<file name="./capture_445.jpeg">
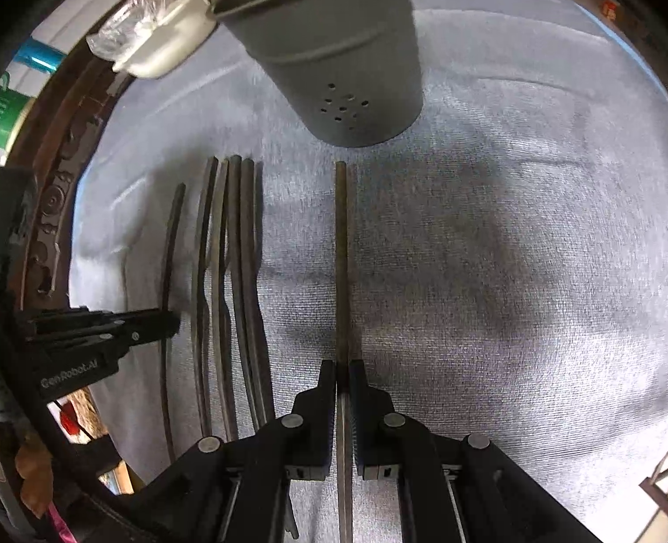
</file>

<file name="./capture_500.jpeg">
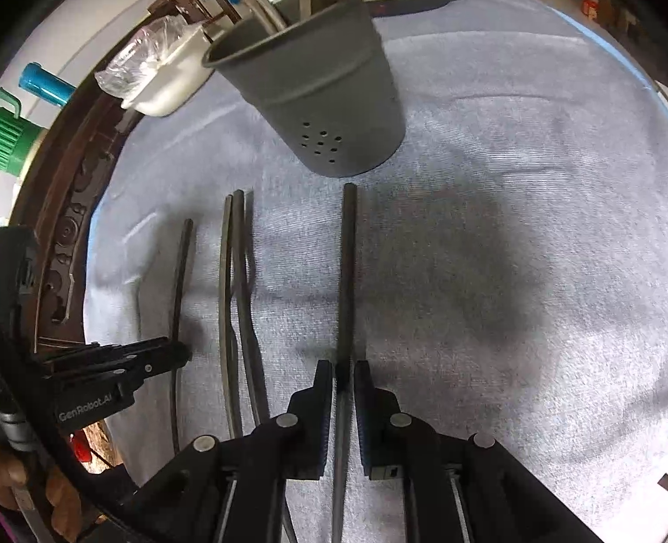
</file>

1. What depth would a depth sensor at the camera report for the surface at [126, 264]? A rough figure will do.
248 mm
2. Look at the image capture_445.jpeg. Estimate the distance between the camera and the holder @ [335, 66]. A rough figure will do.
82 mm
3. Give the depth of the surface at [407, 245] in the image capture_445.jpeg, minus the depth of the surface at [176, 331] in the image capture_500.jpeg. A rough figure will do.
-60 mm
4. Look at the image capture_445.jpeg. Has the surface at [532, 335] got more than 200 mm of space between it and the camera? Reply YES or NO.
NO
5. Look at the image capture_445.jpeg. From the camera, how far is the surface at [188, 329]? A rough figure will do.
161 mm
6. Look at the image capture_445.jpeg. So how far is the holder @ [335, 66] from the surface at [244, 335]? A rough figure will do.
138 mm
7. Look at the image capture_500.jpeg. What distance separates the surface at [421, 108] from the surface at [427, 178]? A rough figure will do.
60 mm
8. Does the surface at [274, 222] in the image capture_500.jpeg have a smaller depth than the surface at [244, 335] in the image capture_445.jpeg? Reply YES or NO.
NO
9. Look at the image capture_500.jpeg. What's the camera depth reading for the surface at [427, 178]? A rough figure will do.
137 mm
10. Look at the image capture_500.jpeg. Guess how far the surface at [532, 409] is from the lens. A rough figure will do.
88 mm
